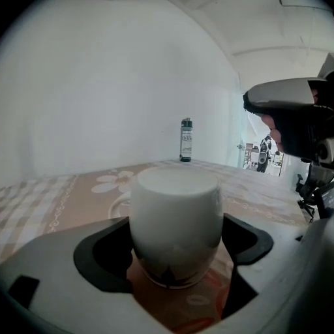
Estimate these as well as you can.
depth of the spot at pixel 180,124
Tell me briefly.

Depth: 62.2 cm.

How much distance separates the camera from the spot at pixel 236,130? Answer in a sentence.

It's 133.6 cm away.

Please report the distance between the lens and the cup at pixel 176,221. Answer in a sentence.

The camera is 5.1 cm from the cup at pixel 176,221.

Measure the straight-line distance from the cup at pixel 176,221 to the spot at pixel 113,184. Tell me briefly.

roughly 27.5 cm

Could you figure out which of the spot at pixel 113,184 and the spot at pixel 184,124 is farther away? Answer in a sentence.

I'd go with the spot at pixel 184,124.

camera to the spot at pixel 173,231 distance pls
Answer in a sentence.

I'd say 5.2 cm.

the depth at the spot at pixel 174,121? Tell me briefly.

Looks like 58.5 cm.

